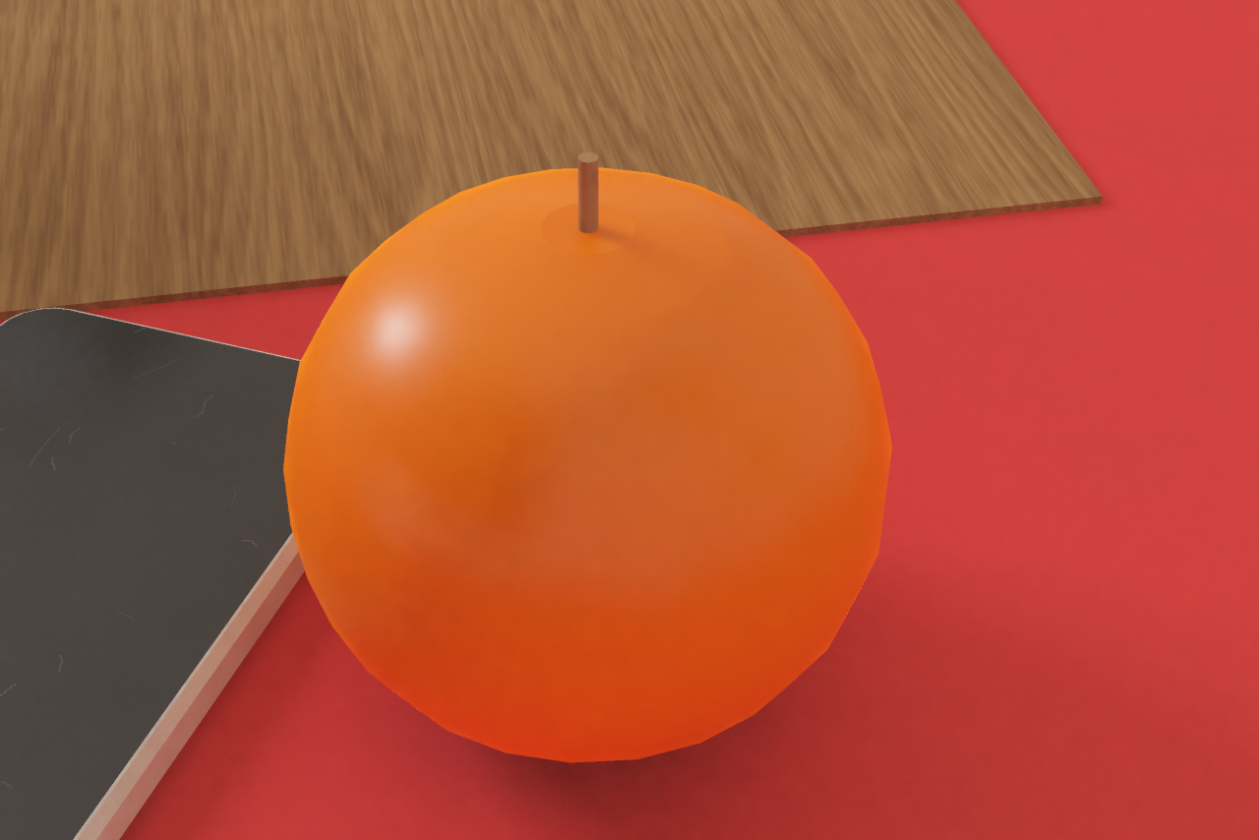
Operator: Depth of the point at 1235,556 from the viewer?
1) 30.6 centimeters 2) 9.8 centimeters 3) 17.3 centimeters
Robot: 1)
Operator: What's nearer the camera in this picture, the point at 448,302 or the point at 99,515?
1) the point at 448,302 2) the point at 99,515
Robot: 1)
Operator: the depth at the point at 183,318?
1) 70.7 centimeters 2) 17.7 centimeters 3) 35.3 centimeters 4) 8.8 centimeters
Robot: 3)
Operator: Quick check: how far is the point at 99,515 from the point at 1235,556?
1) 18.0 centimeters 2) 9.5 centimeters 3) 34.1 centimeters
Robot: 1)
